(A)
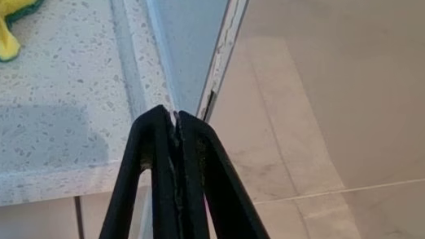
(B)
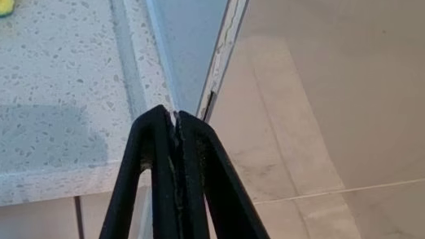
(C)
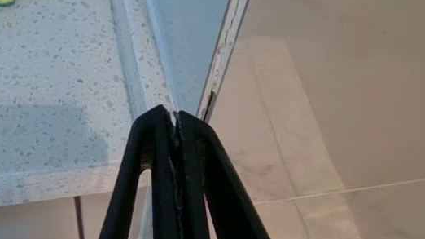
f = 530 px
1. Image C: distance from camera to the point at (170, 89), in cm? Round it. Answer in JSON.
{"value_cm": 28}
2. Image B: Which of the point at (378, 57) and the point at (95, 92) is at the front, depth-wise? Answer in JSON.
{"value": "point at (378, 57)"}
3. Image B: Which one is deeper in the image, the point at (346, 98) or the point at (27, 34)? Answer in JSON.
{"value": "point at (27, 34)"}
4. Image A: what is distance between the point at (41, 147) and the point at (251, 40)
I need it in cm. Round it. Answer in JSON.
{"value_cm": 15}
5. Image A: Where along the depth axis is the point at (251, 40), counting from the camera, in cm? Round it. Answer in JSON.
{"value_cm": 20}
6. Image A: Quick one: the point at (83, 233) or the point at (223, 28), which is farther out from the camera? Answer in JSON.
{"value": "point at (83, 233)"}
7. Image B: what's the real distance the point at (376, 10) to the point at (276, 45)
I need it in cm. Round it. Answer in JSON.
{"value_cm": 4}
